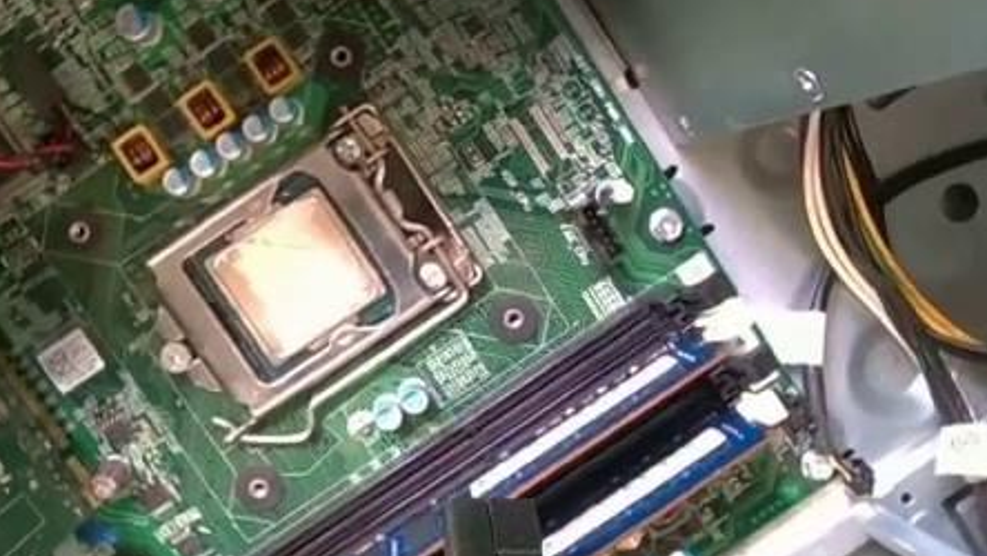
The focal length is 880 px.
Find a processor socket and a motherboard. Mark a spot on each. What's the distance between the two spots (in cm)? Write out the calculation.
Processor socket: at (312, 279), depth ~ 20.7 cm
Motherboard: at (198, 219), depth ~ 20.7 cm
Difference in the image plane ~ 3.0 cm
Depth difference = 20.7 - 20.7 = 0.0 cm
Distance = sqrt(difference in the image plane**2 + depth difference**2) = sqrt(3.0**2 + 0.0**2) = 3.0 cm
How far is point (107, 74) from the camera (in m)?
0.21
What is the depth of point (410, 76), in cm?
20.9
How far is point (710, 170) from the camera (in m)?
0.22
